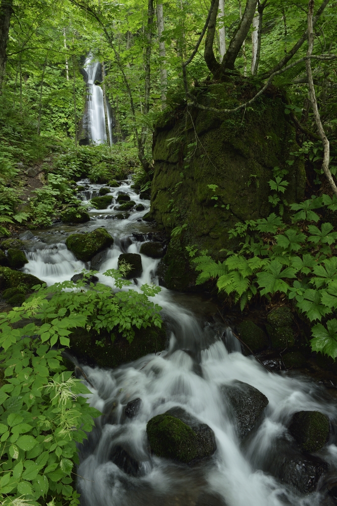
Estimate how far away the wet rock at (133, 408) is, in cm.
359.2
